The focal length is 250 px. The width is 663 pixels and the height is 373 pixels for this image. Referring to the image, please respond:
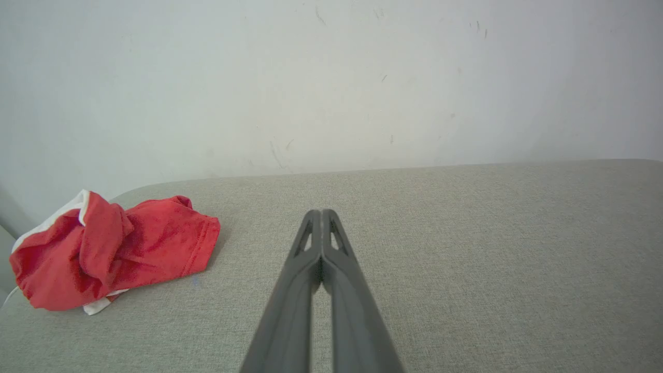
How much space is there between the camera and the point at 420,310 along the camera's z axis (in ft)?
0.72

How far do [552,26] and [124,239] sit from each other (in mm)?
729

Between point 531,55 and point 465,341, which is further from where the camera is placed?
point 531,55

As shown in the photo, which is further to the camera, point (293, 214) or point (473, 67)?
point (473, 67)

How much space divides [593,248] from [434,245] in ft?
0.57

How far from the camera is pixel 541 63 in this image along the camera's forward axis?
0.47 m

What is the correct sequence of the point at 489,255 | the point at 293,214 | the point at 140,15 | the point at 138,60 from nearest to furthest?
the point at 489,255, the point at 293,214, the point at 140,15, the point at 138,60

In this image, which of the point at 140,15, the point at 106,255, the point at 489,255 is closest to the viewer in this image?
the point at 106,255

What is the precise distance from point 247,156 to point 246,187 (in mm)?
192

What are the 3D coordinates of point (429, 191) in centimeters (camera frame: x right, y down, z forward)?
(14.3, -1.0, 36.8)

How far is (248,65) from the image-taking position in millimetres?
467

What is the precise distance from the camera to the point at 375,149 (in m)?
0.58

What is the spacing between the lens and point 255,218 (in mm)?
336

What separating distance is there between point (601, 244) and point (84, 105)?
881mm

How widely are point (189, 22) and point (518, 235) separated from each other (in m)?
0.59

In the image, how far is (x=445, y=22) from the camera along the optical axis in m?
0.43

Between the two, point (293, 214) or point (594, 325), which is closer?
point (594, 325)

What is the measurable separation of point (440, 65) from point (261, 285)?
490mm

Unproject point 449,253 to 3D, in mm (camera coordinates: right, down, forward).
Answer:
(125, 58, 267)

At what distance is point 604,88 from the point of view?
0.49 m

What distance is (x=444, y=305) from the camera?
0.724 feet

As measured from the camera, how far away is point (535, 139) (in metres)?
0.56

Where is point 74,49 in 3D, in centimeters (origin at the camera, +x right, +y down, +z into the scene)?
(-48.0, -27.9, 43.7)
